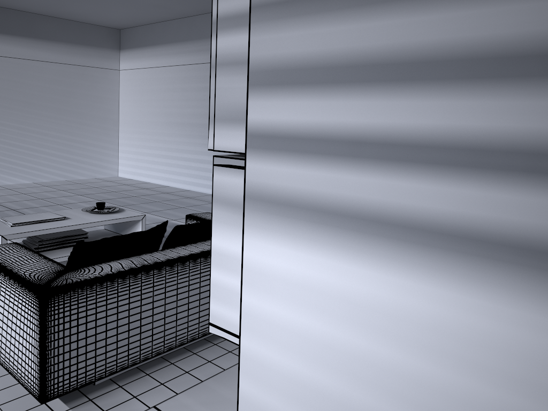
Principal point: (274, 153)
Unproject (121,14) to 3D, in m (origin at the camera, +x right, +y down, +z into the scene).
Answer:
(-2.68, -2.44, 8.31)

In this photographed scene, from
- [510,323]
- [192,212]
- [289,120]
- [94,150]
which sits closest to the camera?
[510,323]

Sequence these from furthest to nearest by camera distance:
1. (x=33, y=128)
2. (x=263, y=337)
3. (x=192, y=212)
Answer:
1. (x=33, y=128)
2. (x=192, y=212)
3. (x=263, y=337)

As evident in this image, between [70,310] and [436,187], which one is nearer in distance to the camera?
[436,187]

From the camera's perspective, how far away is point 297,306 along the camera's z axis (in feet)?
2.23

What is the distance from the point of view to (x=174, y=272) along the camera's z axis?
241 centimetres

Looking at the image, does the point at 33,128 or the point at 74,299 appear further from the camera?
the point at 33,128

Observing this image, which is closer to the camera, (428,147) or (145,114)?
(428,147)

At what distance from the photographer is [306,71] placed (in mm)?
657

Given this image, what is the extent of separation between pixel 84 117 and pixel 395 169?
9.56 meters

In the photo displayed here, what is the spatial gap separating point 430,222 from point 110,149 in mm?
9878

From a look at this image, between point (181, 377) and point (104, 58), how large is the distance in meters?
8.35

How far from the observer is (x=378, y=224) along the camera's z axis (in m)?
0.59

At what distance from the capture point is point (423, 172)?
0.55 metres

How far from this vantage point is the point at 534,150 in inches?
18.6

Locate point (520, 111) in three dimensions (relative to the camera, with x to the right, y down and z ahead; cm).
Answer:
(25, -4, 48)

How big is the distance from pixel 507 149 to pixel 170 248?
92.4 inches

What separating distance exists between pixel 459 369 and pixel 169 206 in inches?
255

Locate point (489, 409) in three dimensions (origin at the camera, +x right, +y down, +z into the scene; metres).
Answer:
(0.23, 0.28, 0.51)

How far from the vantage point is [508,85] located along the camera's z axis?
1.60 feet

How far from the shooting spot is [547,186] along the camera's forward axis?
0.47 m

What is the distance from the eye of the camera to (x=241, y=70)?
100 centimetres

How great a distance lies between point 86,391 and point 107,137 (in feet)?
26.5
